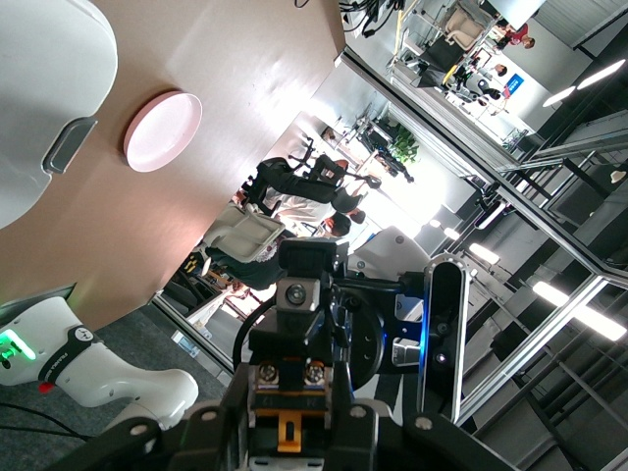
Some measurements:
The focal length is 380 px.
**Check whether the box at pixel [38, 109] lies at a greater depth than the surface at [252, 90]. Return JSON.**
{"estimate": false}

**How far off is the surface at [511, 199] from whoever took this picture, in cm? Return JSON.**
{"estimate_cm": 126.3}

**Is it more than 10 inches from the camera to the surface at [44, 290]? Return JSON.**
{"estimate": true}

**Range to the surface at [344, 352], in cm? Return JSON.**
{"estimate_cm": 20.2}

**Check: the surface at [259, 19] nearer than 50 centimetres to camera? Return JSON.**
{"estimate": false}

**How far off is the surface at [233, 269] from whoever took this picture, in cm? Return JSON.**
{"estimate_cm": 231.0}

